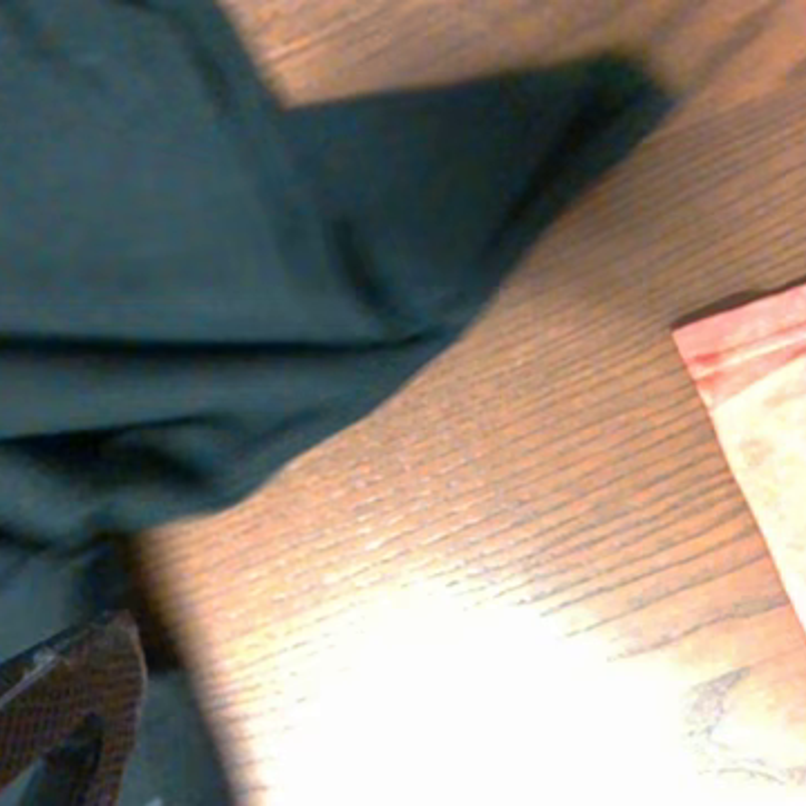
By how much, and which way, is the navy cloth located at (133, 269) off to the side of the gripper? [centimetres] Roughly is fine. Positive means right.
Answer:
-14
How far must the jaws travel forward to reach the level of the navy cloth located at (133, 269)? [centimetres] Roughly is fine.
Answer:
19
